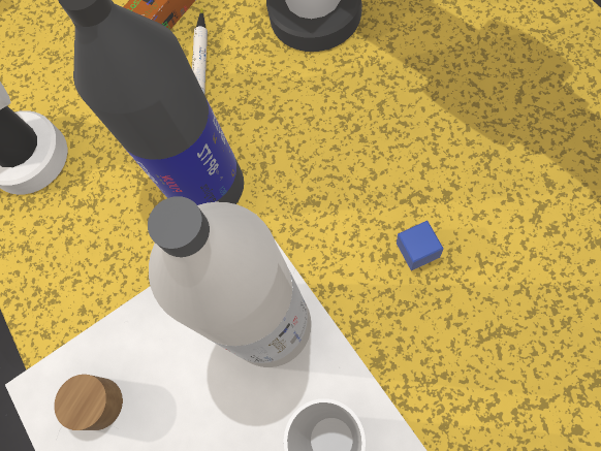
Report the depth value at the point at <288, 285>. Answer in a sentence.
=> The depth is 425mm.
Tell me how far into the scene the bottle at <149, 97> sits, measured from the camera. Tell me briefly.
=> Depth: 427mm.
At what distance from the camera does the cup at <324, 440> appear? Answer in a sentence.
=> The depth is 547mm.
Tell me the distance from the camera to the marker at <199, 51>. Answer in a sentence.
=> It's 710mm away.
How far apart are the point at <465, 442> and the marker at <199, 51> in real space, point to point? Tell me briefly.
=> Approximately 538mm.
What's the distance to the point at <18, 183> from the camera position? Answer in a sentence.
=> That's 656mm.
Estimate, in the real 3D scene, the distance from the bottle at <149, 97> to the cup at <324, 440>. Tell me briefly.
=> Just about 354mm.
